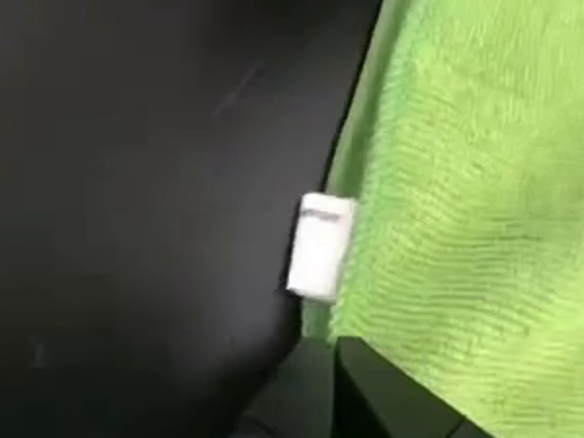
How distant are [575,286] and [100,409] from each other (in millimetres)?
101

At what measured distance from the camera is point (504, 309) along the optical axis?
131 millimetres

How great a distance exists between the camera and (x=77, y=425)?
116 millimetres

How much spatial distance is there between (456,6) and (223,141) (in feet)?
0.191

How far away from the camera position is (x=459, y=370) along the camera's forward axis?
12.8 centimetres

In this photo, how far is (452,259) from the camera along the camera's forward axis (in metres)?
0.131

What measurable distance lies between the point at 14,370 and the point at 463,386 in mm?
88

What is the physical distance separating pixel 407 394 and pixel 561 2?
0.108 metres

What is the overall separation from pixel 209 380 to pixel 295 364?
0.039 metres

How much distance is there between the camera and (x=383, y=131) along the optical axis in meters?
0.133

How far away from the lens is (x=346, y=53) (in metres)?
0.148

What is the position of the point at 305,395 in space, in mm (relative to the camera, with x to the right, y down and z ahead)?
(2, 22, 79)

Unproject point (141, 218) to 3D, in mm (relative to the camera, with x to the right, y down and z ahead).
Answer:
(-31, 0, 129)

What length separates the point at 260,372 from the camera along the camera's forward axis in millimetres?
126

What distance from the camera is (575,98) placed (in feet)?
0.482

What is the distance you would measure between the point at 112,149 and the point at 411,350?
0.074m

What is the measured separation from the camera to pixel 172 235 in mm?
130

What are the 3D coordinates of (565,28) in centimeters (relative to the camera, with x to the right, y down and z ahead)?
(6.2, -4.3, 14.7)
